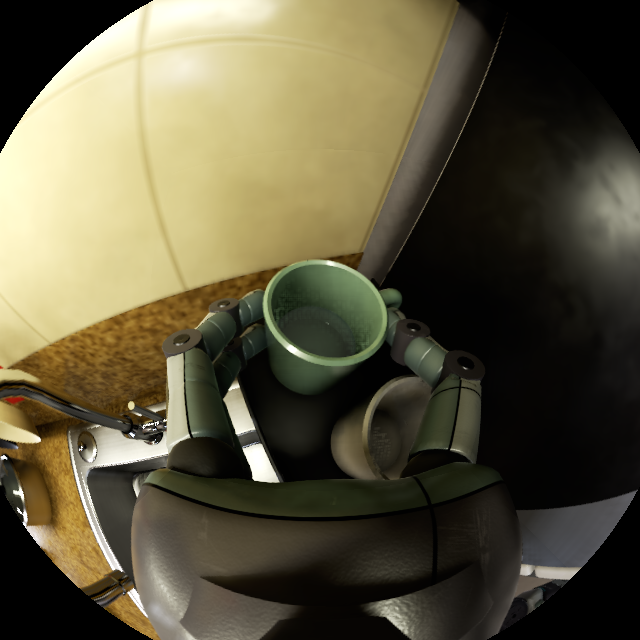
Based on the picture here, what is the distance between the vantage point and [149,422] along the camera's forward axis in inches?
9.02

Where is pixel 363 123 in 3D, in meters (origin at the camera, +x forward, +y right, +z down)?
(0.115, 0.033, -0.149)

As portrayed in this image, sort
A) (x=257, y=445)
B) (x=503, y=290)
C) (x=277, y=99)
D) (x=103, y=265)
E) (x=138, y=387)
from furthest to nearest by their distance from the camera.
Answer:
(x=257, y=445) > (x=138, y=387) > (x=503, y=290) > (x=103, y=265) > (x=277, y=99)

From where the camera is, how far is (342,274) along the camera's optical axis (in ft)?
0.436

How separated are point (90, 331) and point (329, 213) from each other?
0.910ft

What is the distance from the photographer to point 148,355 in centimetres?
21.9

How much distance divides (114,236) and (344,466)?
0.227 m

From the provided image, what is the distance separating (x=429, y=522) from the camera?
1.9 cm

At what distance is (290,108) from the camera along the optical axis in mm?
90

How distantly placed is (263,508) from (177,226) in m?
0.171

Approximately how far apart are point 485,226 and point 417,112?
11.8 centimetres

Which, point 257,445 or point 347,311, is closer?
point 347,311

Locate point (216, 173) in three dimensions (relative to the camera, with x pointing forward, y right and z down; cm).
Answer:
(11.0, -6.9, -9.7)

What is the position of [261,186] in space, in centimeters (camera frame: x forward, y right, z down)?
(13.4, -4.3, -9.8)

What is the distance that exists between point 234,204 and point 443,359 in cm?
16.4

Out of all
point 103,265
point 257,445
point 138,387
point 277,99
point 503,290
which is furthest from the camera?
point 257,445

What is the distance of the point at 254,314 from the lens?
0.110m

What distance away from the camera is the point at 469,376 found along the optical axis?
0.068 m

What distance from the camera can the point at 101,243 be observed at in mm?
94

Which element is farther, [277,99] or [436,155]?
[436,155]

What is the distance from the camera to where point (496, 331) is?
0.160 metres

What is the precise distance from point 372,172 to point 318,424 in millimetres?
218
